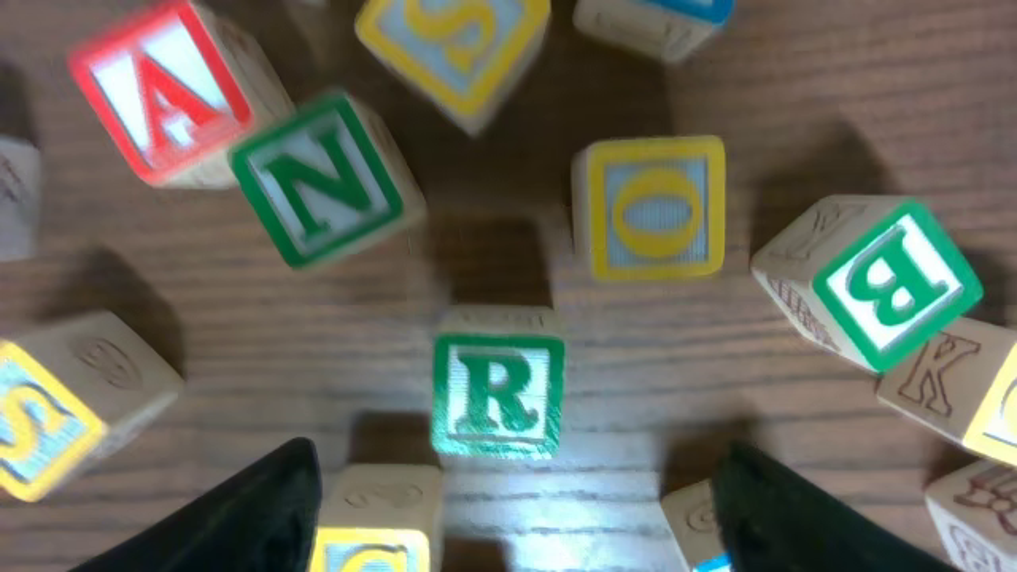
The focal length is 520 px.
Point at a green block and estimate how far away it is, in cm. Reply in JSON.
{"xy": [320, 167], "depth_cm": 10.8}
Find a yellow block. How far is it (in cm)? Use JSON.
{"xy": [43, 394], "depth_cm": 11.7}
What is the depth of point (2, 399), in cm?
11.7
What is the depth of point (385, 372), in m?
0.148
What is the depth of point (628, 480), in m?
0.155
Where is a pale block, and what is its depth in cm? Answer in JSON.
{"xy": [89, 383], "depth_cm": 12.2}
